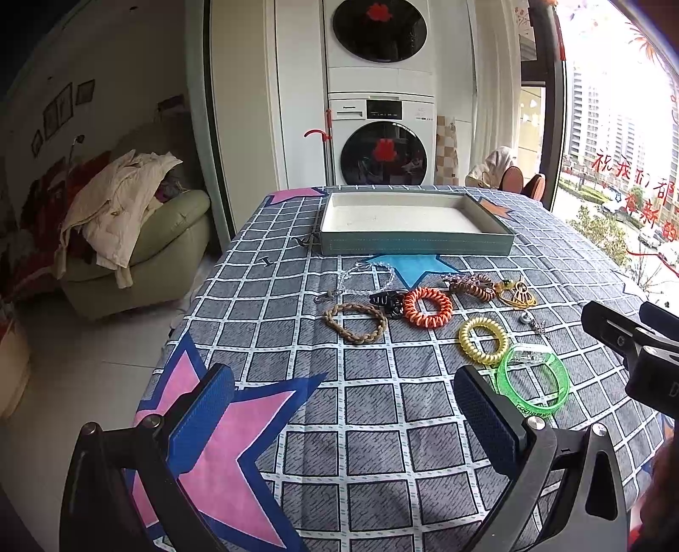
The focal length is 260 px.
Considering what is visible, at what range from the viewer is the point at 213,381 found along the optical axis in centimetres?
8.9

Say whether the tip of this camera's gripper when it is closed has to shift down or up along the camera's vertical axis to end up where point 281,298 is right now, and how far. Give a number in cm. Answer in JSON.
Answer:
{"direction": "up", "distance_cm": 2.6}

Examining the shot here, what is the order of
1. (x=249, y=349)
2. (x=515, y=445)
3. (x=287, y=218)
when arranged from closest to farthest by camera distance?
1. (x=515, y=445)
2. (x=249, y=349)
3. (x=287, y=218)

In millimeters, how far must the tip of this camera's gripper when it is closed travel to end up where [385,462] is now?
84

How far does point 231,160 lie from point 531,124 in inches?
65.33

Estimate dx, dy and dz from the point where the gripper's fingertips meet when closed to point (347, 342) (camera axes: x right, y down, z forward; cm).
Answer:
(0.5, 1.3, 10.4)

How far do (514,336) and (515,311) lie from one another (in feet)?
0.139

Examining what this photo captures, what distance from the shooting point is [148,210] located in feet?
2.871

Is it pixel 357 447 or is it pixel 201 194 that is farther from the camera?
pixel 201 194

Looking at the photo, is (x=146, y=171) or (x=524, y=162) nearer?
(x=146, y=171)

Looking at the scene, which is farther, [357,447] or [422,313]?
[422,313]

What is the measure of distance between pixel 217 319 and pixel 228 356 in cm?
5.9

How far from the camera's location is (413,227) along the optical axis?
0.418 m

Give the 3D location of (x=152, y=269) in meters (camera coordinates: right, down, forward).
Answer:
(-0.808, -0.088, 0.898)

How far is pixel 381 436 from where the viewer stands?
0.160 m

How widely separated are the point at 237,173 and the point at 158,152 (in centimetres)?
55.4

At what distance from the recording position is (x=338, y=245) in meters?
0.353

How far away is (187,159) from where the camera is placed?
1.046 metres

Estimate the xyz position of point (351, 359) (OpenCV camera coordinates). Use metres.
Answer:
(0.008, 0.058, 0.218)

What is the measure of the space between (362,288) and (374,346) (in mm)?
86

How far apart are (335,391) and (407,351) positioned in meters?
0.073

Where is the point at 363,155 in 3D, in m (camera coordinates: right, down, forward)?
(0.117, -0.746, 1.313)

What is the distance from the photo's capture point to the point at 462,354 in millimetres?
214

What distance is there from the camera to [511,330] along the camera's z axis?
228 millimetres

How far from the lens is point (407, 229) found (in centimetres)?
41.5

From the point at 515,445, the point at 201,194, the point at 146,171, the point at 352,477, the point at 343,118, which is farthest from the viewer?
the point at 343,118

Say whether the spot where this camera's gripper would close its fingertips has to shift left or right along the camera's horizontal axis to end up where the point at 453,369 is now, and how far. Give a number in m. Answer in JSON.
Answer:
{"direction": "right", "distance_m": 0.095}
